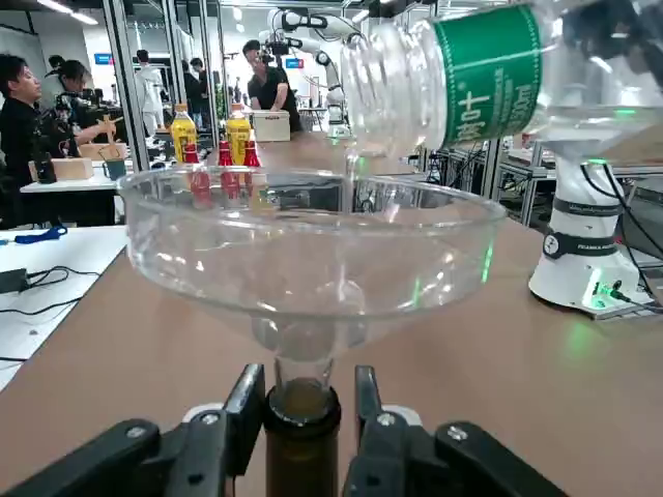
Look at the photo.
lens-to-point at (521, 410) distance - 53 centimeters
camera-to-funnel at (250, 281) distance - 10 centimeters
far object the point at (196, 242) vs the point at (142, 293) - the point at (142, 293)
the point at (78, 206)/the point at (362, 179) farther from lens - the point at (78, 206)
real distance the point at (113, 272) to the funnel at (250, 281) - 100 centimeters
